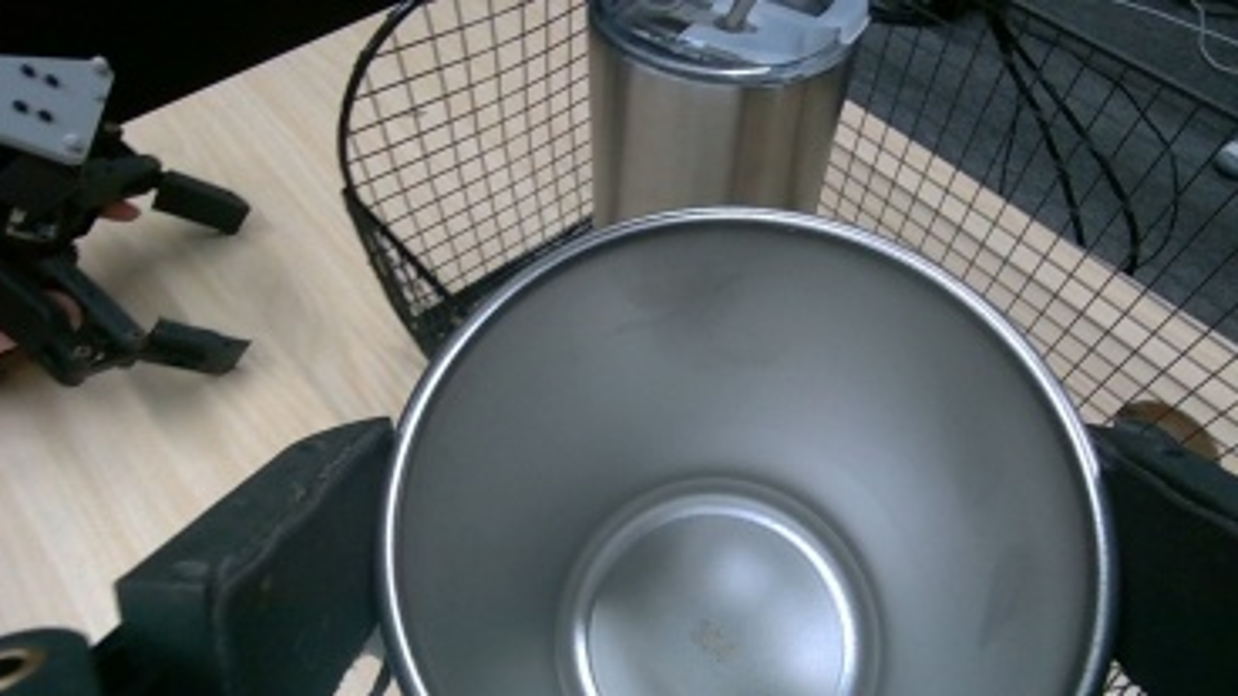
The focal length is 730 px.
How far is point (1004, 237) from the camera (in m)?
0.419
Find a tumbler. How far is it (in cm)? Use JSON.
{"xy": [724, 116], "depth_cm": 21.3}
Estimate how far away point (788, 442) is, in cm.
11.1
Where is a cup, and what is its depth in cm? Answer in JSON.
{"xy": [724, 640], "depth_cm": 10.9}
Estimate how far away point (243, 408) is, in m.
0.348
